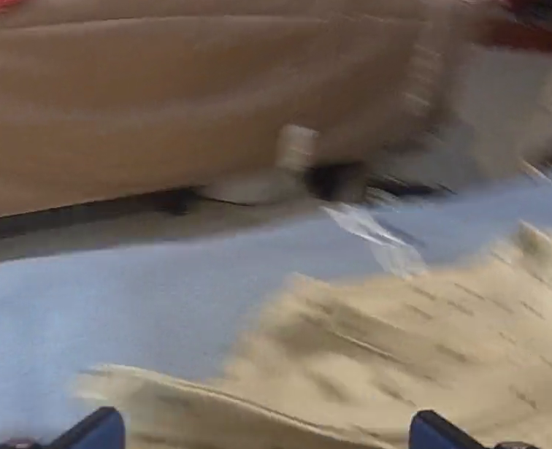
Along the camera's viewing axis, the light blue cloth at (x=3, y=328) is 10.3 inches out.
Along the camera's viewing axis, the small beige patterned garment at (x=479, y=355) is 10.7 inches out.
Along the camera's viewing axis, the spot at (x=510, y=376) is 10.3 inches out.
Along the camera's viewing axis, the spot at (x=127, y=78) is 34.0 inches out.
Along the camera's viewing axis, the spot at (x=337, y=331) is 10.4 inches out.
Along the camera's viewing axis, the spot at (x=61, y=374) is 9.7 inches out.
